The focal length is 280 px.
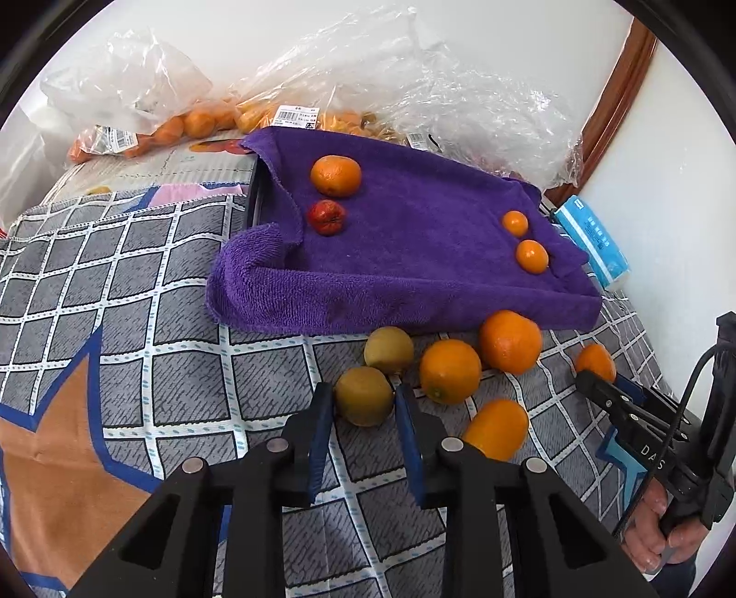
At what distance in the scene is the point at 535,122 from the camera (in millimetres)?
253

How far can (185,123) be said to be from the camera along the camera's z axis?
225 millimetres

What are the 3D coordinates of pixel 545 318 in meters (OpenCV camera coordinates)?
(0.147, 0.000, 0.193)

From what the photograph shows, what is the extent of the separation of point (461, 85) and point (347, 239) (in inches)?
11.38

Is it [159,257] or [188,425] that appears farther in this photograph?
[159,257]

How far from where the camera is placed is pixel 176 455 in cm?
9.0

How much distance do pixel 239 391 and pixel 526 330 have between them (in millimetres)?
159

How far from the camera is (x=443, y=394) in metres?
0.131

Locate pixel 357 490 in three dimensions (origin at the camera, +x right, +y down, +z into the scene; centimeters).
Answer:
(-0.2, 7.2, 10.4)

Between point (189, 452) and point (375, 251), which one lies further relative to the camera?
point (375, 251)

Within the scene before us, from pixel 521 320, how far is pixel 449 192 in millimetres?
205

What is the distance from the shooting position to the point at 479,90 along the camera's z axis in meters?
0.248

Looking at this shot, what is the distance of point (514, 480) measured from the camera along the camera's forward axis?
61 millimetres

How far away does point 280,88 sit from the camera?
24.7 centimetres

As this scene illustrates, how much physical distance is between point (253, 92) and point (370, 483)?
0.396 metres

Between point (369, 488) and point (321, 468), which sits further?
point (369, 488)

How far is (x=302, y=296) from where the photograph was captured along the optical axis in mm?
122

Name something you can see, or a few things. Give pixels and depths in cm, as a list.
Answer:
- mandarin (335, 175): 20.0 cm
- grey checked blanket (138, 284): 12.8 cm
- purple towel (414, 258): 20.1 cm
- yellow-green fruit (363, 395): 11.4 cm
- small red fruit (326, 216): 17.6 cm
